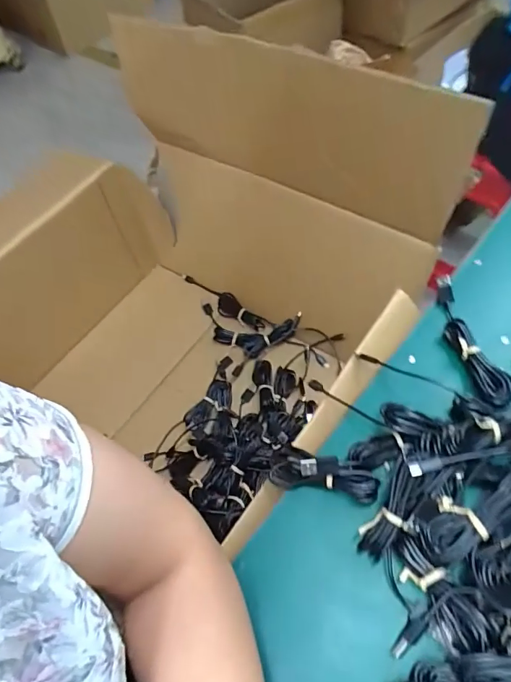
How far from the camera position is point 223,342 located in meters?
0.752

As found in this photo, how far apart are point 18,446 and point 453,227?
105.3cm

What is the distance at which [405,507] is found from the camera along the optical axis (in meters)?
0.336

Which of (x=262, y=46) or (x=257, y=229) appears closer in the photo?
(x=262, y=46)

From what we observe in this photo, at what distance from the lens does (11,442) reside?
213 millimetres

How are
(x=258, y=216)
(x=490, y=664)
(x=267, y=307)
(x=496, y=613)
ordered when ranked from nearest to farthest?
(x=490, y=664) → (x=496, y=613) → (x=258, y=216) → (x=267, y=307)

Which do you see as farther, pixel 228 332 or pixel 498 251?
pixel 228 332

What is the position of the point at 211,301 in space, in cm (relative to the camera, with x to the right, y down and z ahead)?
(-8.1, -7.2, 82.3)

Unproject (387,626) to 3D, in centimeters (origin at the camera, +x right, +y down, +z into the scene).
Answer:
(9.7, 20.9, 32.6)

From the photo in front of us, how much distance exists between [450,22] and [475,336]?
1.495 metres

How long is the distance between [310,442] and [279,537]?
86mm

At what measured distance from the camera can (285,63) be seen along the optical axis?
491mm

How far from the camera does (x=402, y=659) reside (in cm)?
31.3

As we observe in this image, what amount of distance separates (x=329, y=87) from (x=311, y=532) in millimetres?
450

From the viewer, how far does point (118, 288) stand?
0.897m

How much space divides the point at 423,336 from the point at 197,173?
1.483 ft

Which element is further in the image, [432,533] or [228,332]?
[228,332]

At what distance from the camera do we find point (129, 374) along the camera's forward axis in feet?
2.839

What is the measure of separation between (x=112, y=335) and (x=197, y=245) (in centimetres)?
24.8

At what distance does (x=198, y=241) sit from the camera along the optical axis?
31.20 inches

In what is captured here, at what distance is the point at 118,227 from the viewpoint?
798 millimetres

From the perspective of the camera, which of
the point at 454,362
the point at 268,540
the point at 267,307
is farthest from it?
the point at 267,307

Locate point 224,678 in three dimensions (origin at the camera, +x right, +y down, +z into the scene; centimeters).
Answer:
(-2.0, 21.1, 27.8)
